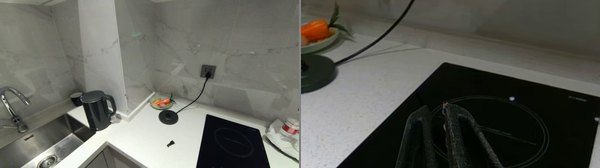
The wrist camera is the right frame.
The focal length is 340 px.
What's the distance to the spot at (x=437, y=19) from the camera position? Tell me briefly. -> From the lens, the spot at (x=437, y=19) is about 74.5 centimeters away.
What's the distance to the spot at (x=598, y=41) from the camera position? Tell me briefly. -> From the lens, the spot at (x=598, y=41) is about 63.7 centimeters away.
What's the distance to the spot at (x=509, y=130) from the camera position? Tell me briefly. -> From the lens, the spot at (x=509, y=130) is about 52.5 centimeters away.
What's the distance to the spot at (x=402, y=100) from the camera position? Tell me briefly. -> From the lens, the spot at (x=402, y=100) is about 59.0 centimeters away.
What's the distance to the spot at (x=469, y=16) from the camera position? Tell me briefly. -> From the lens, the spot at (x=469, y=16) is about 71.4 centimeters away.
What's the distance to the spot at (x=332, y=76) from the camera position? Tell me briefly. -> From the lens, the spot at (x=332, y=76) is about 65.4 centimeters away.
